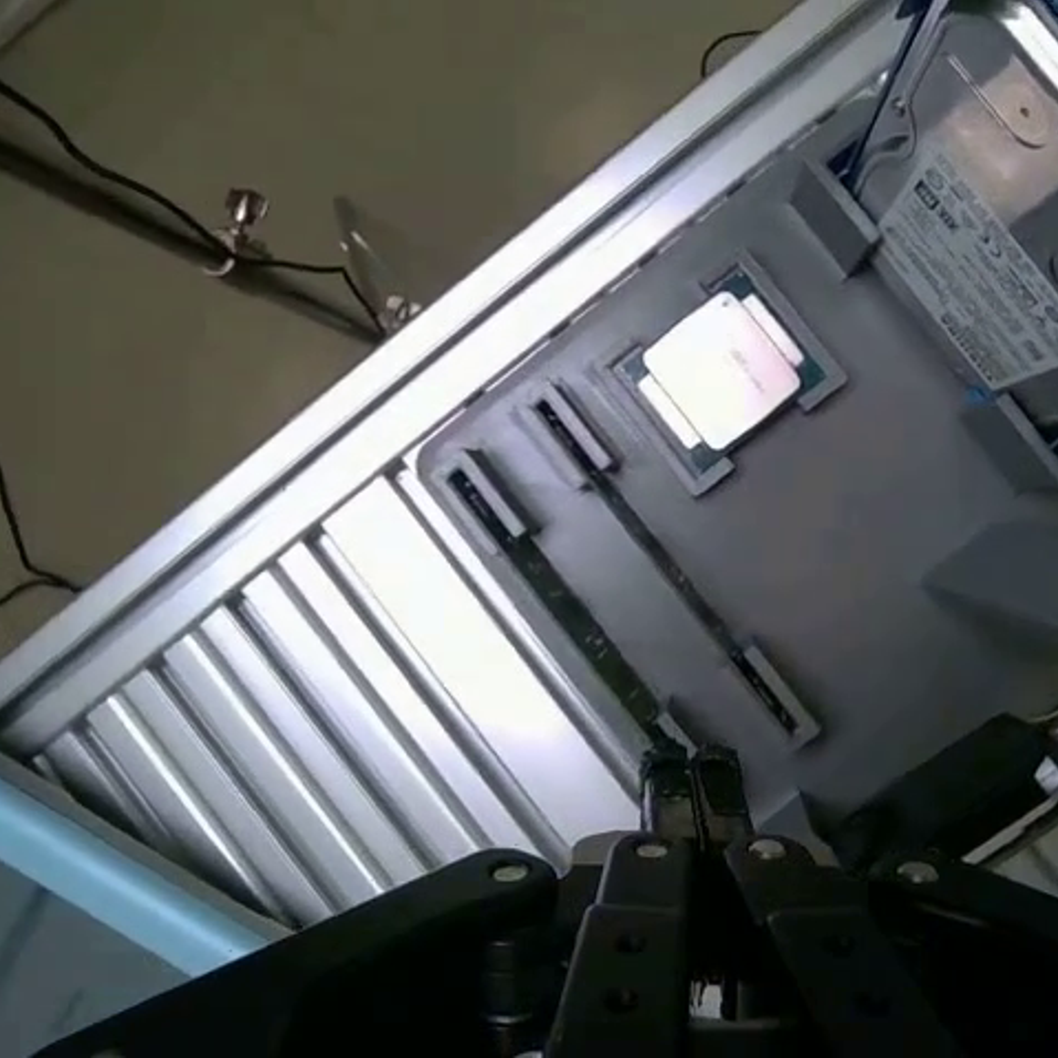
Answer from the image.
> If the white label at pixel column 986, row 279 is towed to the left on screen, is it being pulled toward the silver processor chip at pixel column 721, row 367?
yes
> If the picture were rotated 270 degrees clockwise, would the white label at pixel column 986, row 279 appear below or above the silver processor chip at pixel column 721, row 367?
above
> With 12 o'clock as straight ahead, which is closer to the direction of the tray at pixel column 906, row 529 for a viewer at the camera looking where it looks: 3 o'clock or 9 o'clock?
3 o'clock
